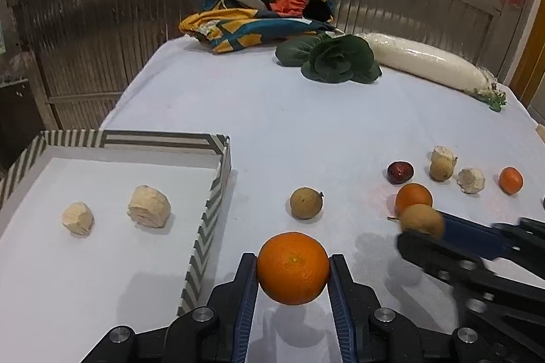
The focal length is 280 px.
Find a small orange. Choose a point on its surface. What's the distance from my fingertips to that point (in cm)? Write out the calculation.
Where the fingertips would meet: at (290, 270), depth ≈ 13.1 cm
Small orange: at (293, 264), depth ≈ 10.6 cm
Forward = object depth - fingertip depth = 10.6 - 13.1 = -2.5 cm
Right of the fingertips ≈ 0.1 cm
Down from the fingertips ≈ -0.9 cm
Straight-line distance = sqrt(forward^2 + right^2 + down^2) = sqrt((-2.5)^2 + 0.1^2 + (-0.9)^2) = 2.7 cm
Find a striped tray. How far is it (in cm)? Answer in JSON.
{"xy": [182, 143], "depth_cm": 22.3}
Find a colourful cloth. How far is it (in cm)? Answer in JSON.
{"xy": [253, 12], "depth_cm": 43.0}
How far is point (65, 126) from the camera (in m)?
0.820
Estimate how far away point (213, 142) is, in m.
0.222
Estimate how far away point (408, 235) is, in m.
0.145
